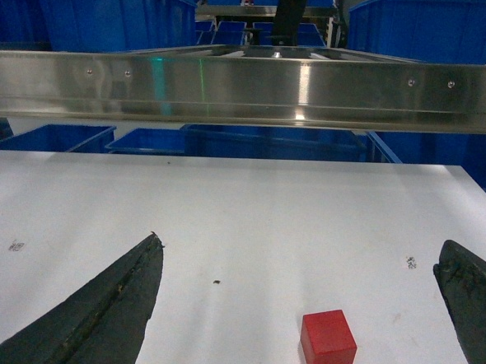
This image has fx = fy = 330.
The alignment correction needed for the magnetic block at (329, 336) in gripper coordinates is 3.4 cm to the right and 16.8 cm down.
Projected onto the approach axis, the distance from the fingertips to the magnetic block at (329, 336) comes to 8.3 cm.
